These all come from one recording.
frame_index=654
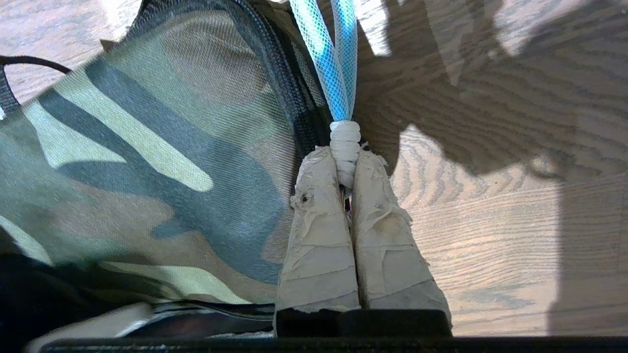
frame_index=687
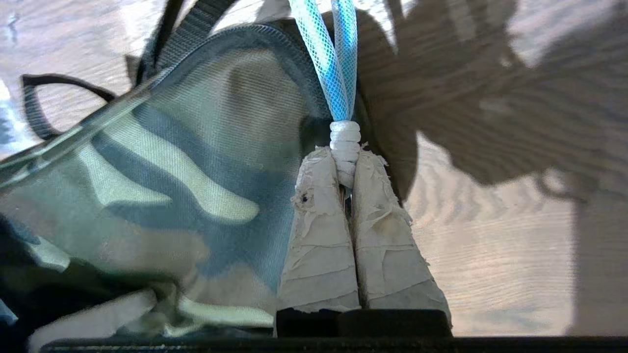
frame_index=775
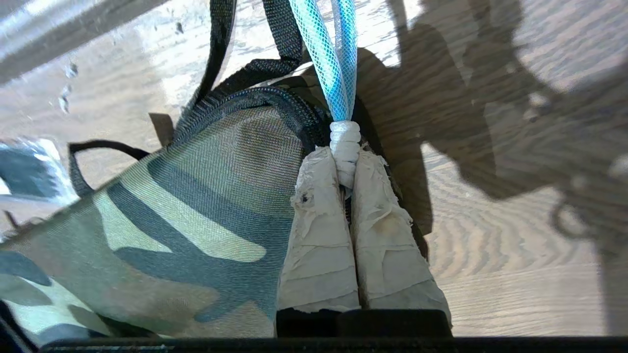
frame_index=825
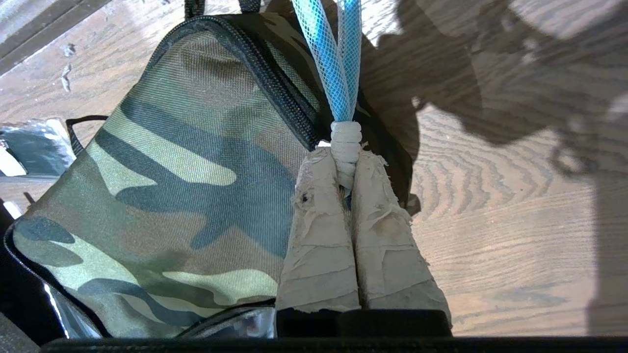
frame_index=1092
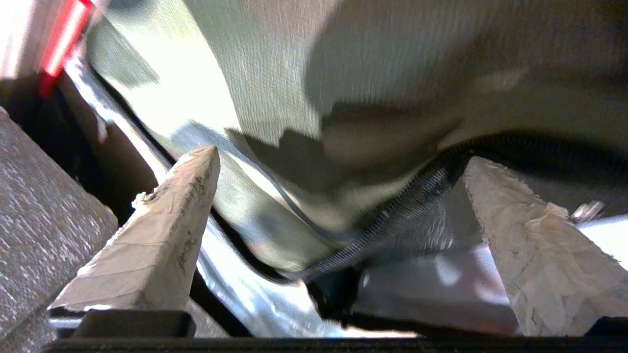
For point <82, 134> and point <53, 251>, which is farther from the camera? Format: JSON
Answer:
{"answer": "point <82, 134>"}
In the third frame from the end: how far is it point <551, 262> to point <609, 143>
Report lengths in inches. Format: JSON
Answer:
{"answer_in": 5.2}
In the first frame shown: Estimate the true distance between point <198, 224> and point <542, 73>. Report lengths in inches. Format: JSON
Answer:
{"answer_in": 12.0}
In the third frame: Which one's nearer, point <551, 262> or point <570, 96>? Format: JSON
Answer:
{"answer": "point <570, 96>"}
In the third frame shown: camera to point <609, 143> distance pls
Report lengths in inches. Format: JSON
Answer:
{"answer_in": 10.5}
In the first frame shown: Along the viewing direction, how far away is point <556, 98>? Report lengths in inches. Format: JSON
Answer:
{"answer_in": 11.1}
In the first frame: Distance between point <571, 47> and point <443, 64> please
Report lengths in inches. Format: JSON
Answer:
{"answer_in": 4.0}
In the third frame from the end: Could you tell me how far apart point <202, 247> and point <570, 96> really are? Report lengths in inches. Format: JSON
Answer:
{"answer_in": 12.0}
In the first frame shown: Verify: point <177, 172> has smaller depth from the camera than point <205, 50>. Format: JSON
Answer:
{"answer": false}
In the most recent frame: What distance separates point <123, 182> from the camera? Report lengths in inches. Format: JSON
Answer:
{"answer_in": 19.7}
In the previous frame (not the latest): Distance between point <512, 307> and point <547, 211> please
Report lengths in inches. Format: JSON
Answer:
{"answer_in": 6.5}
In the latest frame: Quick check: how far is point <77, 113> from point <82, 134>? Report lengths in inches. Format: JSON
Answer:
{"answer_in": 1.3}
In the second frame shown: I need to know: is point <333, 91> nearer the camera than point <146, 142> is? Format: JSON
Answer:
{"answer": true}
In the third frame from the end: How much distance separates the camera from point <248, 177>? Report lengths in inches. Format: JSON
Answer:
{"answer_in": 5.8}
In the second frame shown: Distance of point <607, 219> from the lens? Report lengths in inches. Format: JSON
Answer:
{"answer_in": 12.2}
